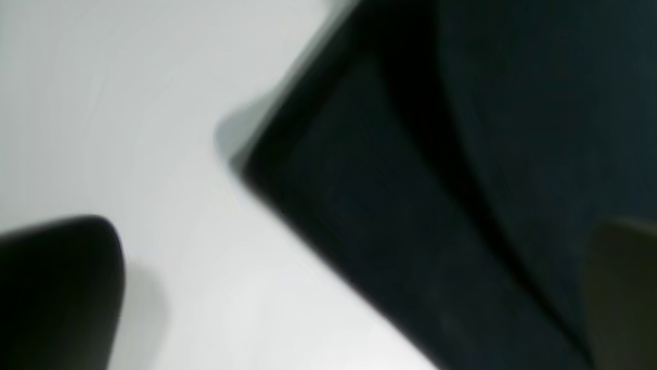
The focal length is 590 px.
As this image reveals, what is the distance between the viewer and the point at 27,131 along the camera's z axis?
182mm

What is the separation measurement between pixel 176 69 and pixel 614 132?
0.232 metres

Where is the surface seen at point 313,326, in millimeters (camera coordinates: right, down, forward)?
(-5, 51, 210)

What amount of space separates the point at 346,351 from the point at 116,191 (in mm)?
97

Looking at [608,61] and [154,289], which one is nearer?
[154,289]

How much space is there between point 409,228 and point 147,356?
0.362 feet

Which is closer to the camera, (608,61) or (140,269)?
(140,269)

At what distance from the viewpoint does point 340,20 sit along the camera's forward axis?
0.240 meters

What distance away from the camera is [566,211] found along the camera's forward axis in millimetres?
284

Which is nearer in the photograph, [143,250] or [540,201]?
[143,250]

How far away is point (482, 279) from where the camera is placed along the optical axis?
0.250 metres

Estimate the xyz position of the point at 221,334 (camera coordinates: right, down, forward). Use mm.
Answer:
(-36, 50, 195)

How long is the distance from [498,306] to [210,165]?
13.7 cm

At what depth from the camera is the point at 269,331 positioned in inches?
7.97

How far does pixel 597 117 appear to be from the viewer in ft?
1.014

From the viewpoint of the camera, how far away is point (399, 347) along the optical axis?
0.225 m

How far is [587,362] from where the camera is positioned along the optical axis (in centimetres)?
27.4

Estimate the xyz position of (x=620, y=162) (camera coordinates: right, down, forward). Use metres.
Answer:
(0.158, -0.012, 0.314)

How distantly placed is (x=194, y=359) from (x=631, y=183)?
0.252 meters

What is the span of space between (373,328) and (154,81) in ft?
0.381

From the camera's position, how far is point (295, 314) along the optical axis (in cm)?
20.8
